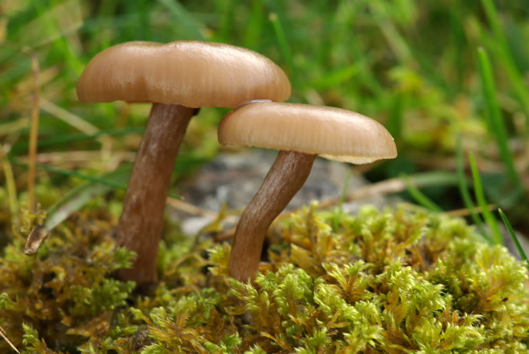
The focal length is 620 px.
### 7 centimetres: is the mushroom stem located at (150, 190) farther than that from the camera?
Yes.

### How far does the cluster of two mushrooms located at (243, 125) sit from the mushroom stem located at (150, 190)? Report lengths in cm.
2.6 centimetres.

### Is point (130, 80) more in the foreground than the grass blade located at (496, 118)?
Yes.

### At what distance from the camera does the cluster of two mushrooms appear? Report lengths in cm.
7.9 centimetres.

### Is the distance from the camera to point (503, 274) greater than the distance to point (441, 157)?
No.

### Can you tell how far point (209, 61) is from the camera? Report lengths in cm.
8.3 centimetres.

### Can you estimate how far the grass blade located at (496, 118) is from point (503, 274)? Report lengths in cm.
5.1 centimetres.

